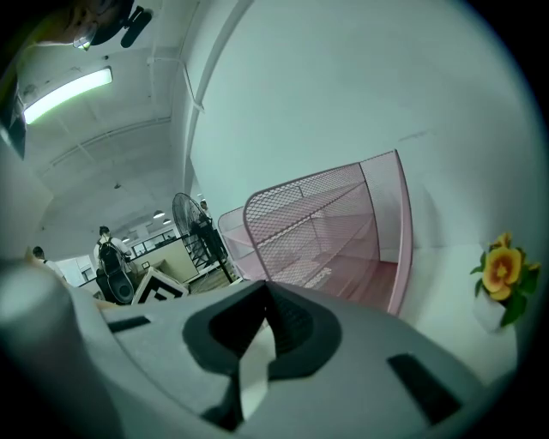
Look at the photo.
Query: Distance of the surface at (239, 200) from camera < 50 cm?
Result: no
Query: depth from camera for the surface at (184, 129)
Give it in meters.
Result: 1.318 m.
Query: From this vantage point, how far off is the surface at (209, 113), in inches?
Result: The surface at (209, 113) sits about 32.2 in away.
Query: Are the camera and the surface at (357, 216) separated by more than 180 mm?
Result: yes
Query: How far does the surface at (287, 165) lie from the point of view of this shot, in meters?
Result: That's 0.505 m.
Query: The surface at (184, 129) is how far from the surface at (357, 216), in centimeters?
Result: About 208.4 cm, straight-line.
